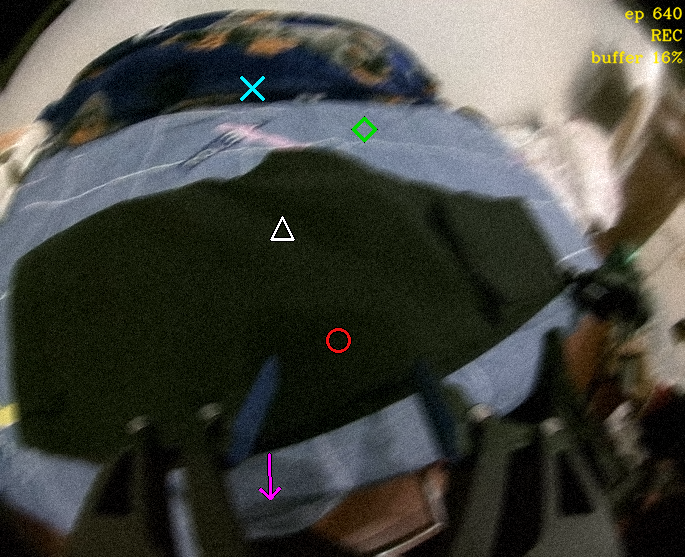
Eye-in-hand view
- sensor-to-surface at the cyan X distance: 30 cm
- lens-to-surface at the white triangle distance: 18 cm
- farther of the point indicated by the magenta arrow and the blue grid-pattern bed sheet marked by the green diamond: the blue grid-pattern bed sheet marked by the green diamond
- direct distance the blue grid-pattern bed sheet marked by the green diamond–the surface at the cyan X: 19 cm
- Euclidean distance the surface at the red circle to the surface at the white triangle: 9 cm
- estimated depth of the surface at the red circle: 16 cm
